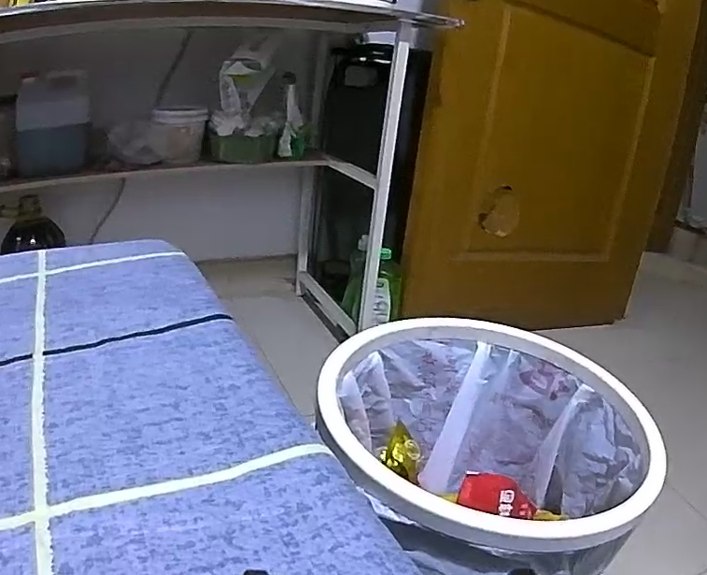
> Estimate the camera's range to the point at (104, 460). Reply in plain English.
Around 24.7 centimeters.
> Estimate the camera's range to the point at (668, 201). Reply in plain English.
Around 255.5 centimeters.
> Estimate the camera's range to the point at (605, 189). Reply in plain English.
Around 141.3 centimeters.
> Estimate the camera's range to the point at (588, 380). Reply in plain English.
Around 42.9 centimeters.
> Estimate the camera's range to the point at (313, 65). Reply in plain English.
Around 132.4 centimeters.
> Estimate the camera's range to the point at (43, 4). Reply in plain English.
Around 68.9 centimeters.
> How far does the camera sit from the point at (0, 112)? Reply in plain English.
That's 99.2 centimeters.
